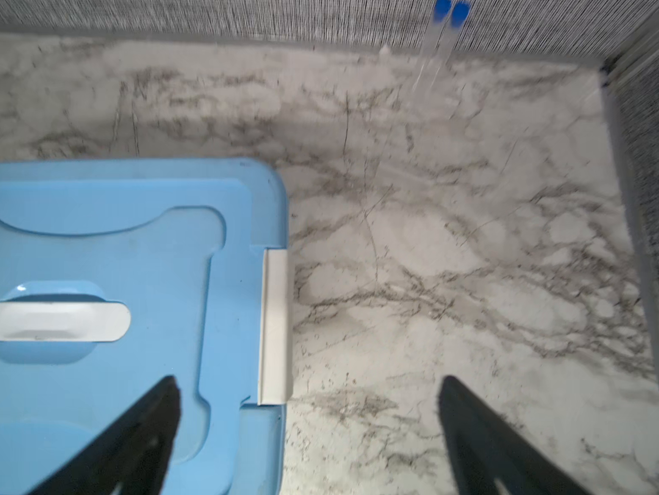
### Tell me the sideways offset of the white handle at (x=10, y=321) relative to the end effector. Reply in plain English.
Something like 208 millimetres left.

